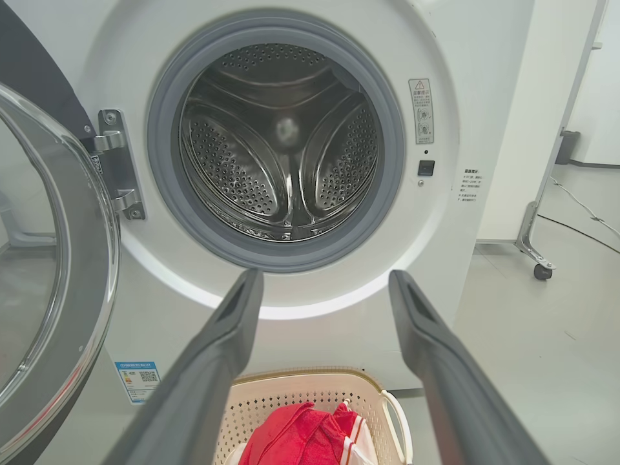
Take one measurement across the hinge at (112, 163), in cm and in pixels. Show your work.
Real size ~ 13.0 cm
Endpoints: (100, 110), (125, 218)
Apparent size = sqrt((125 - 100)**2 + (218 - 110)**2) = 111 px
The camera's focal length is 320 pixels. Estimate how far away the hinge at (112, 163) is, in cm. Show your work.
Depth = focal length * real size / apparent size = 320 * 13.0 / 111 = 37.5 cm
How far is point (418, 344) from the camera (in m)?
0.074
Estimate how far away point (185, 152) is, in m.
0.424
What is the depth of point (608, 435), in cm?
54.5
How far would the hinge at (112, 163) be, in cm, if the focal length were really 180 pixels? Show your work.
Depth = focal length * real size / apparent size = 180 * 13.0 / 111 = 21.1 cm
